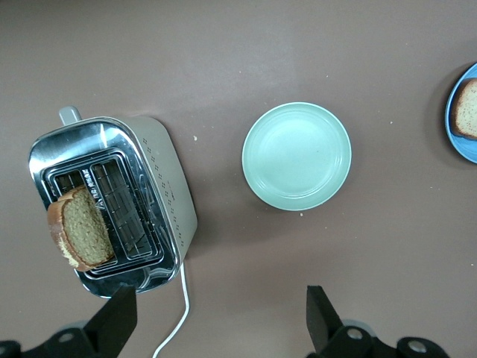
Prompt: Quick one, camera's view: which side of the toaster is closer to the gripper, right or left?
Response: Right

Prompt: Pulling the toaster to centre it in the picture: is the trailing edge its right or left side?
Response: Left

